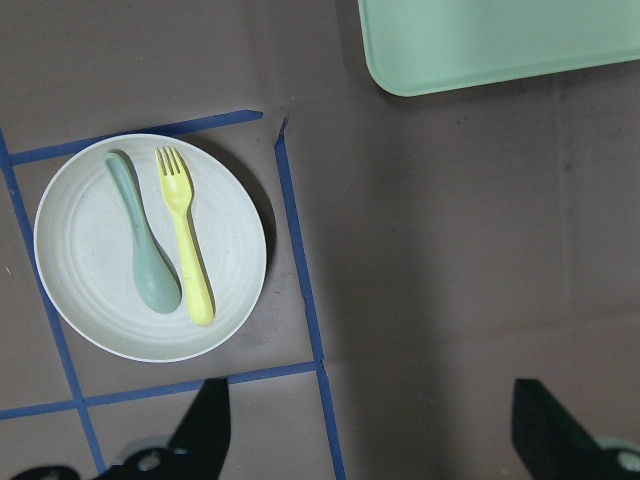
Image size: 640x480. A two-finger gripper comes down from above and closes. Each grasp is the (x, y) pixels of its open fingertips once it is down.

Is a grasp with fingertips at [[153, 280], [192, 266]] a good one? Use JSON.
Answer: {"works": false, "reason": "too_narrow"}

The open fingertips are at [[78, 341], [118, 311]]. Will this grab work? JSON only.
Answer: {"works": true}

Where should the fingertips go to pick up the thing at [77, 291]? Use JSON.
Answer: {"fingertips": [[166, 244], [205, 228]]}

